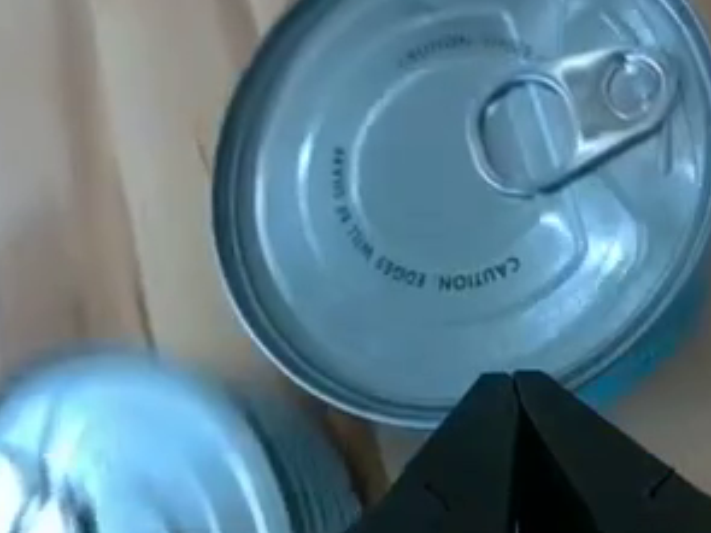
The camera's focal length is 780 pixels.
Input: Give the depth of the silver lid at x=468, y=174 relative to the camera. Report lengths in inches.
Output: 4.8 in
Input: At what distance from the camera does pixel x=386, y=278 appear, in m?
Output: 0.125 m
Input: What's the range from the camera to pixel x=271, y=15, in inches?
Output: 6.8 in
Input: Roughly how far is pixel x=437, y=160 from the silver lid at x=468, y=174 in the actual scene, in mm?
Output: 6 mm
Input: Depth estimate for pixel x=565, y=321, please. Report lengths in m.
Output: 0.113 m
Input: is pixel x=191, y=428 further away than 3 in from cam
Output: yes
